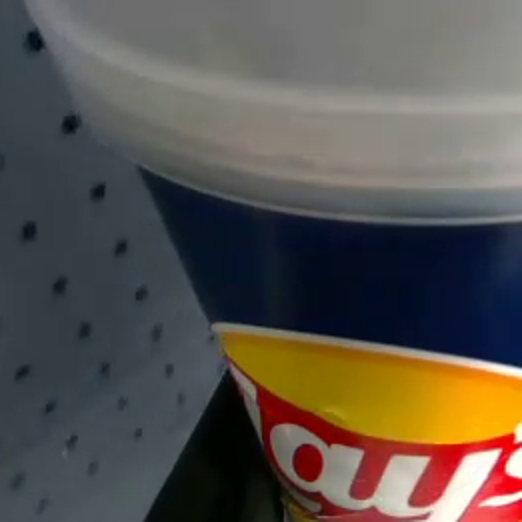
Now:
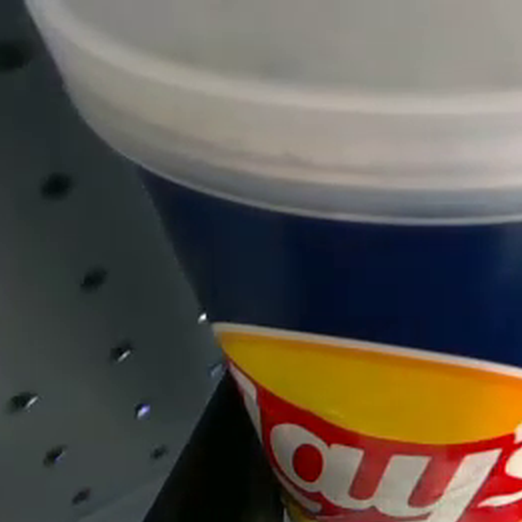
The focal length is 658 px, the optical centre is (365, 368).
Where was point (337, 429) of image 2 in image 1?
on the gripper
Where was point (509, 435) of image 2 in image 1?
on the gripper
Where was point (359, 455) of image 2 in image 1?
on the gripper
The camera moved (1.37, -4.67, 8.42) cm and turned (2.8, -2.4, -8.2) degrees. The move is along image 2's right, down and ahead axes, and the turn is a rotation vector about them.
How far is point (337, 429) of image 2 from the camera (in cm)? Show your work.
In image 1: it moves with the camera, so can't triangulate
Estimated depth ≈ 6.7 cm
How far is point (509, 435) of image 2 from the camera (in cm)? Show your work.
In image 1: it moves with the camera, so can't triangulate
Estimated depth ≈ 6.7 cm
